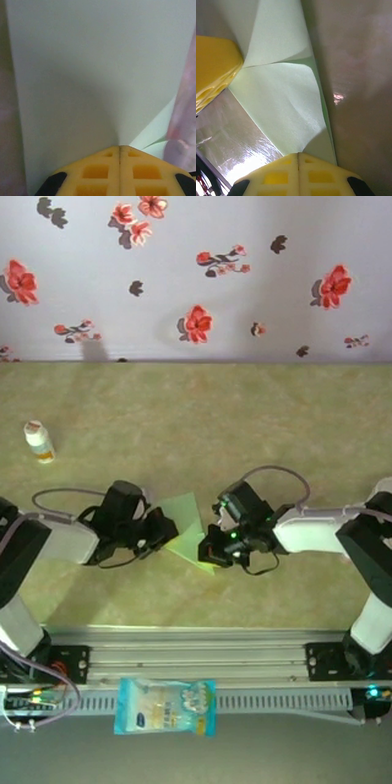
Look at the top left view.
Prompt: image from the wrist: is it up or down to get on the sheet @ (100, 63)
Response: In the camera picture, the vertical way to aim at the sheet @ (100, 63) is up.

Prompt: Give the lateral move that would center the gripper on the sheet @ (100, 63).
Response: The lateral shift required before the jaws line up with the sheet @ (100, 63) is 0.008 metres left.

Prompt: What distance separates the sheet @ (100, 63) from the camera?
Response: The z-distance from the camera to the sheet @ (100, 63) is 0.069 metres.

